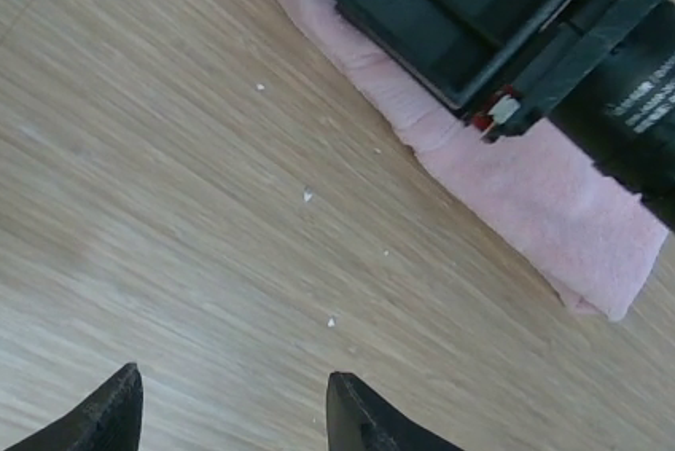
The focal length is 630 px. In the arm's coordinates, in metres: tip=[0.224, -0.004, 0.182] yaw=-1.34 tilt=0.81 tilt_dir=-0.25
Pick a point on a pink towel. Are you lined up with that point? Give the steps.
Pink towel: at (586, 233)
Spot straight below the gripper: (85, 283)
Gap right in the image ≈ 0.328 m
Gap up in the image ≈ 0.018 m
Image right, in the arm's axes = (cos(yaw), sin(yaw)) = (cos(-1.34), sin(-1.34)) = (0.229, -0.973)
Image up, in the arm's axes = (-sin(yaw), cos(yaw)) = (0.973, 0.229)
Move = gap right × image right + gap up × image up = 0.328 × (0.229, -0.973) + 0.018 × (0.973, 0.229) = (0.093, -0.315) m
Target = tip + move = (0.224, -0.004) + (0.093, -0.315) = (0.317, -0.319) m
Distance to move = √(0.093² + (-0.315)²) = 0.328 m
Lined up (within 0.02 m)? 0.328 ≥ 0.02, so no
